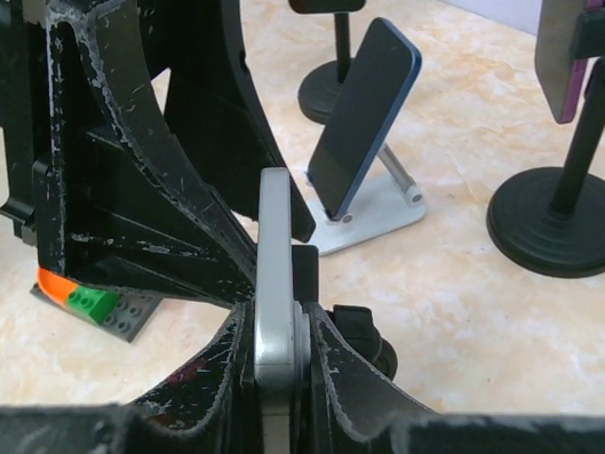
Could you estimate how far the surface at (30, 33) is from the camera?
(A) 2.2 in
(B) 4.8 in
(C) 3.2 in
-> B
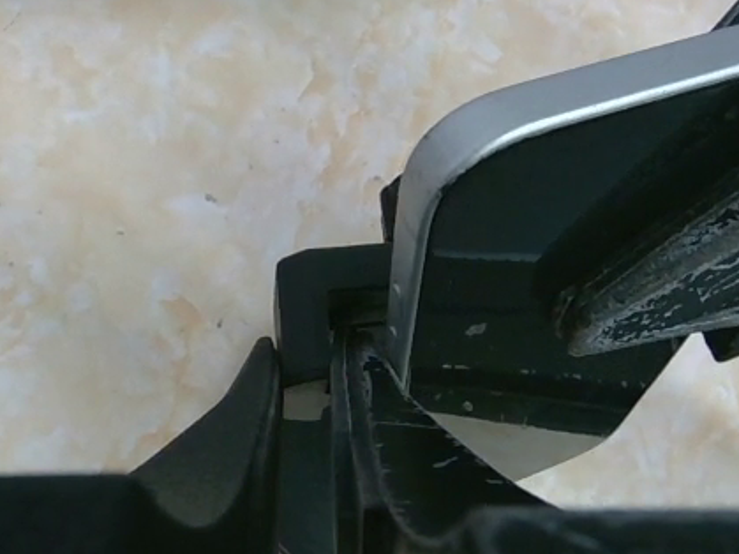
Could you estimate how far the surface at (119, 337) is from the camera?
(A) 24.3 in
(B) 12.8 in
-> B
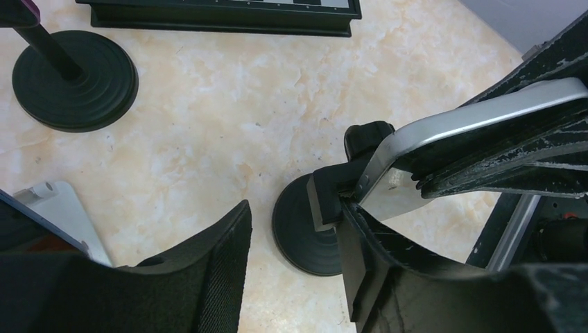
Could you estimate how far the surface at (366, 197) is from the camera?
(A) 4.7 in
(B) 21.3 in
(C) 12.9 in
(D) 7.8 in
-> A
